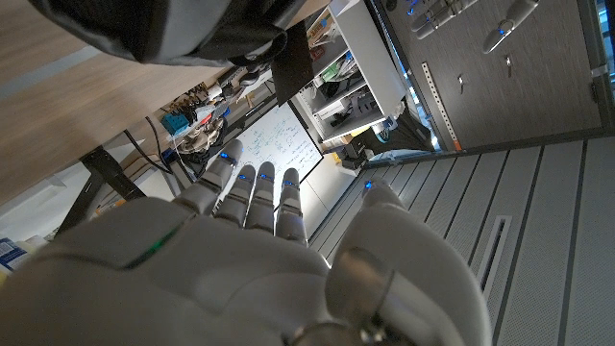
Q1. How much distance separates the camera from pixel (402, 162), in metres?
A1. 2.74 m

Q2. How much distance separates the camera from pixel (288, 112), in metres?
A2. 2.37 m

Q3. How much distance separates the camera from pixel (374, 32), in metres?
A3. 1.91 m

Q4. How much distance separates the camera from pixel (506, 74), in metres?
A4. 1.62 m

